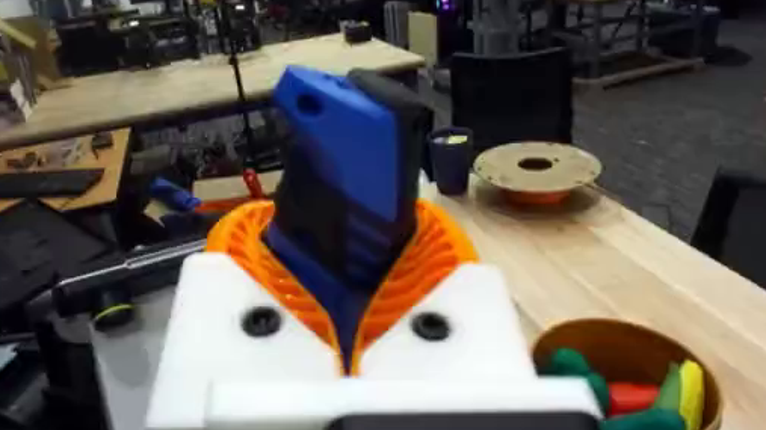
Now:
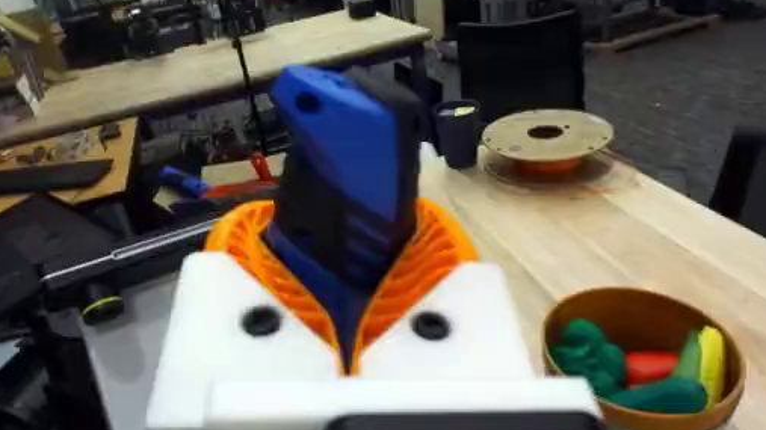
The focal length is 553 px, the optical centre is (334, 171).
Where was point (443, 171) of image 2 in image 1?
[434, 196]
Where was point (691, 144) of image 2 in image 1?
[673, 182]
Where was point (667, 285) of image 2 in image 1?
[650, 319]
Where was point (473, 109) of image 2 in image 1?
[466, 138]
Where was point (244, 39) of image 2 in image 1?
[240, 57]
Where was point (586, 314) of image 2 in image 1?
[572, 344]
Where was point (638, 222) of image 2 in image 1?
[622, 256]
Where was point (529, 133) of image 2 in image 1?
[519, 164]
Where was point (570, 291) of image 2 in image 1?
[556, 321]
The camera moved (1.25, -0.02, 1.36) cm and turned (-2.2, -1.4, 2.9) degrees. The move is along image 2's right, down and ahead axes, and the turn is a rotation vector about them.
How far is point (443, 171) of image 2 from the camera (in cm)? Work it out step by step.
Same point in image 1: (434, 196)
Lens distortion: small
Without the rotation = (434, 196) rotated by (2.2, 1.4, -2.9) degrees = (449, 169)
Shift in x = 449 - 443 = 6 px, too small to triangulate
Estimated depth ~ 95.8 cm
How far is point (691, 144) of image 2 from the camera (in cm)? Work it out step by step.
Same point in image 1: (673, 182)
Lens distortion: small
Without the rotation = (673, 182) rotated by (2.2, 1.4, -2.9) degrees = (692, 143)
Shift in x = 692 - 691 = 1 px, too small to triangulate
Estimated depth ~ 267.6 cm
